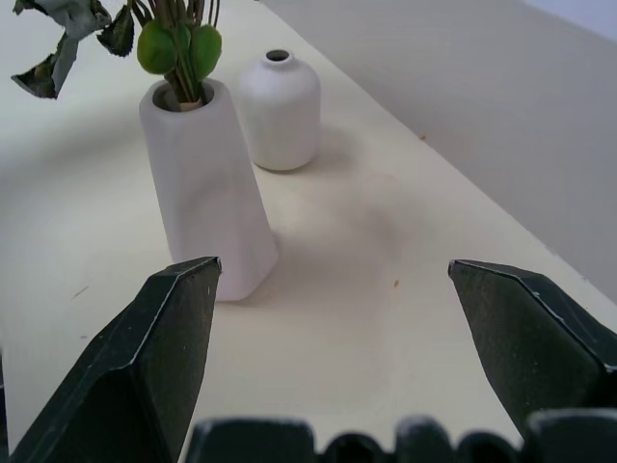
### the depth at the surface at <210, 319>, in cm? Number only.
9.7

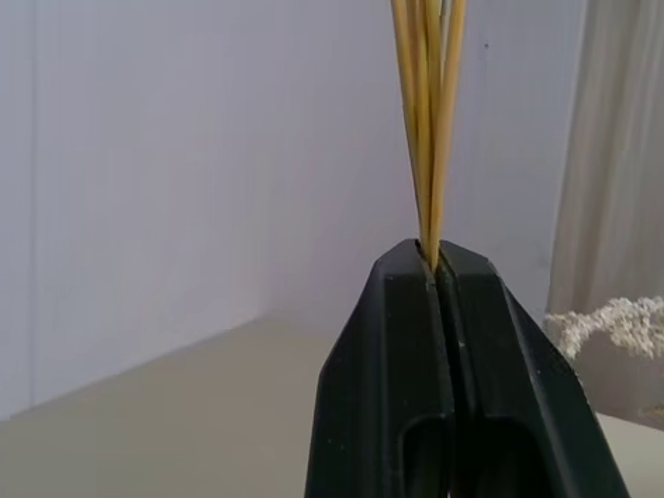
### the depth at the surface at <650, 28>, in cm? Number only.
114.7

